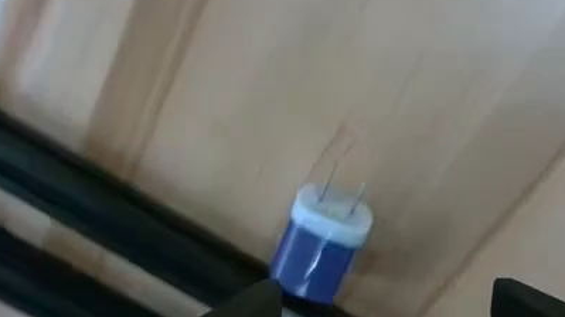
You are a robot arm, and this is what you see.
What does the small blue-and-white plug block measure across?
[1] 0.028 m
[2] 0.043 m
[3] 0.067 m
[1]
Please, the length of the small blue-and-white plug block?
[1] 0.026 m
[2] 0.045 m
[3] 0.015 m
[2]
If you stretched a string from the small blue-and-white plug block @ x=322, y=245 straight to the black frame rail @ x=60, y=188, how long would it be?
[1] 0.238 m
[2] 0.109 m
[2]
